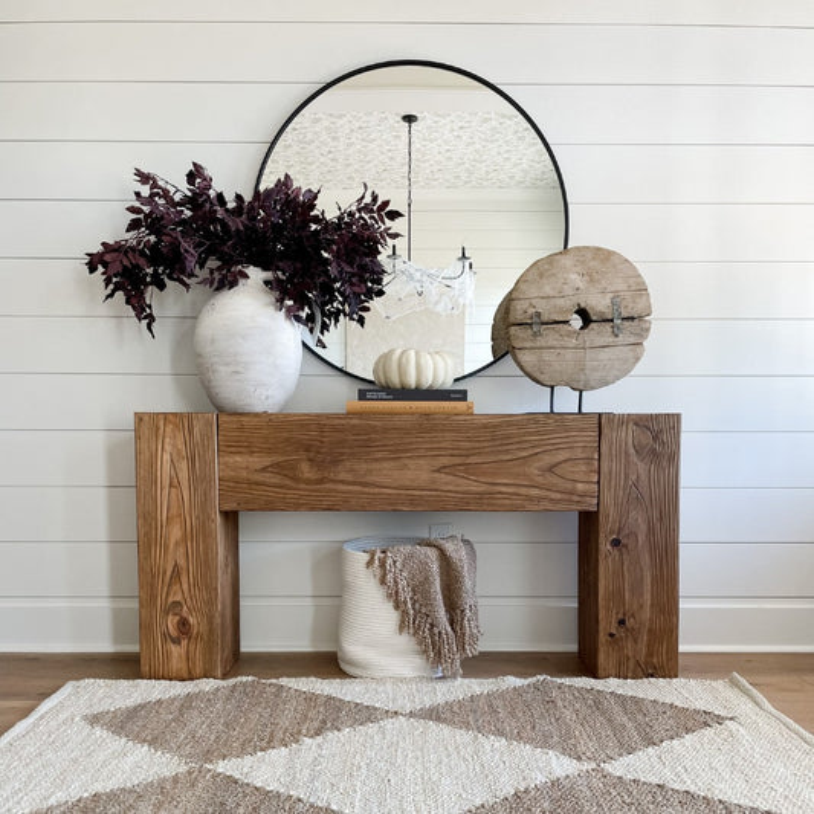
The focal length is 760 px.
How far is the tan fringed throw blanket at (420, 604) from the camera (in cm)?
179.5
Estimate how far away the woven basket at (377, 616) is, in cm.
180.8
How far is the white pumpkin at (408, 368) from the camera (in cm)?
188.7
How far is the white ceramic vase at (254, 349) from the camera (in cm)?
180.6
